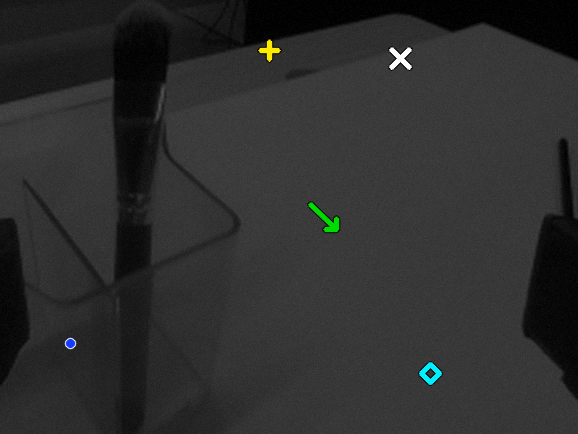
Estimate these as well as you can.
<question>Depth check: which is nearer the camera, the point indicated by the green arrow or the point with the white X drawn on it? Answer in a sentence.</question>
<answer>Weighing the point indicated by the green arrow against the point with the white X drawn on it for camera distance, the nearer is the point indicated by the green arrow.</answer>
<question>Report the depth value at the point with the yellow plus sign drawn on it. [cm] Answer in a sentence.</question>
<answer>The distance from the camera to the point with the yellow plus sign drawn on it is 51.7 cm.</answer>
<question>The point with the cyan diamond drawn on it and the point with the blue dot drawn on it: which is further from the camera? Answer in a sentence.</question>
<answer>Of the point with the cyan diamond drawn on it and the point with the blue dot drawn on it, the one farther from the camera is the point with the cyan diamond drawn on it.</answer>
